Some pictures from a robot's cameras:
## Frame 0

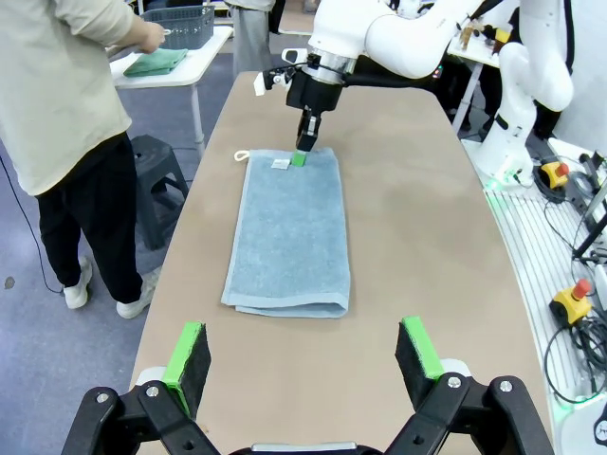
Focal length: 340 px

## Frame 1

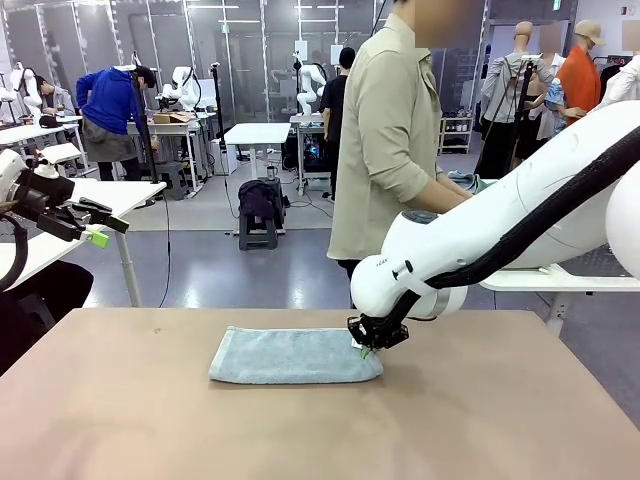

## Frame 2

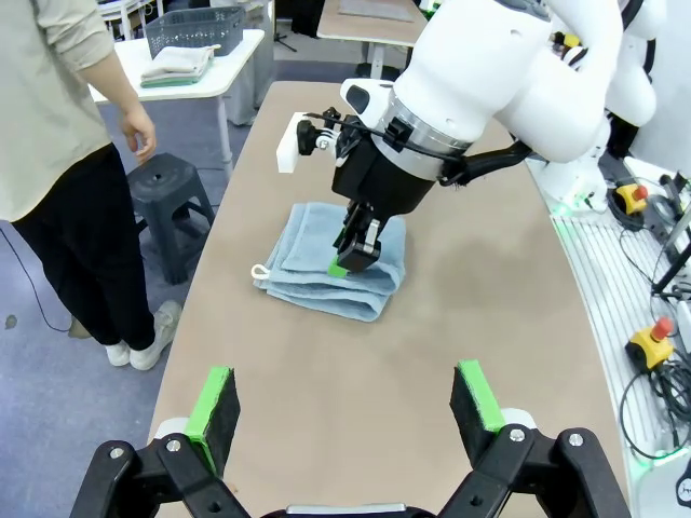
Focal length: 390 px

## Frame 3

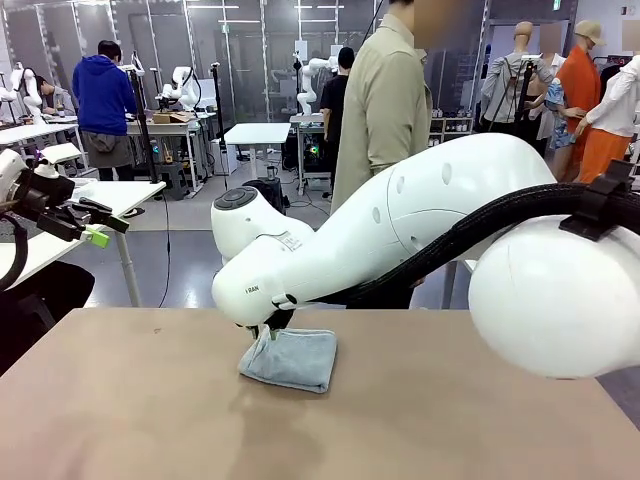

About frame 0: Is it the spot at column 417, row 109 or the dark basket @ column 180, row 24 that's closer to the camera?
Out of the spot at column 417, row 109 and the dark basket @ column 180, row 24, closest to the camera is the spot at column 417, row 109.
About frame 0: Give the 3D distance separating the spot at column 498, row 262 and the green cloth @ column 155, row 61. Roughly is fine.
In the real scene, the spot at column 498, row 262 and the green cloth @ column 155, row 61 are separated by 44 inches, point to point.
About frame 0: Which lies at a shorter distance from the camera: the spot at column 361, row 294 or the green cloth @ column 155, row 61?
Of the two, the spot at column 361, row 294 and the green cloth @ column 155, row 61, the one nearest the camera is the spot at column 361, row 294.
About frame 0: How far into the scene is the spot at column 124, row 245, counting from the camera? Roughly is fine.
The depth of the spot at column 124, row 245 is 40 inches.
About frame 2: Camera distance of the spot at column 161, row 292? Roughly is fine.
From where the picture was taken, the spot at column 161, row 292 is about 61 inches away.
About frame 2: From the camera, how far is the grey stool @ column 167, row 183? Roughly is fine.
The distance from the camera to the grey stool @ column 167, row 183 is 52 inches.
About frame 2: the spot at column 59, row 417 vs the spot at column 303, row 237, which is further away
Comparing how far the spot at column 59, row 417 and the spot at column 303, row 237 are from the camera, the farther is the spot at column 59, row 417.
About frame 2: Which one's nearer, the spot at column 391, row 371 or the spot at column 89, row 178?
Weighing the spot at column 391, row 371 against the spot at column 89, row 178 for camera distance, the nearer is the spot at column 391, row 371.
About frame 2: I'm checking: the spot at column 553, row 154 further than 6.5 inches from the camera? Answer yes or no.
yes
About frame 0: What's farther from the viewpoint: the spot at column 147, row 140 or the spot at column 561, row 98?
Seen from the camera, of the spot at column 147, row 140 and the spot at column 561, row 98 the further one is the spot at column 147, row 140.
